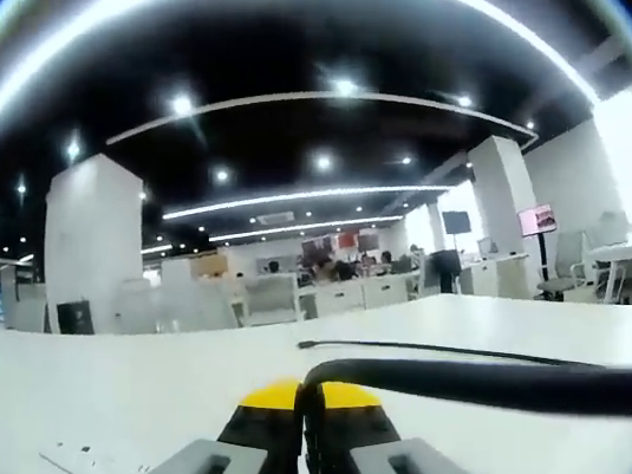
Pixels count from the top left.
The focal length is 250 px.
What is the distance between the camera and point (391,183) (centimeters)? ~517.6 centimeters.
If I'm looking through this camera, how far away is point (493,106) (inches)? ~100.0 inches.
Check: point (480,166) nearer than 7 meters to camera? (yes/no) Yes.
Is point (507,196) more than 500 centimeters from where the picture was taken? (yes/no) No.
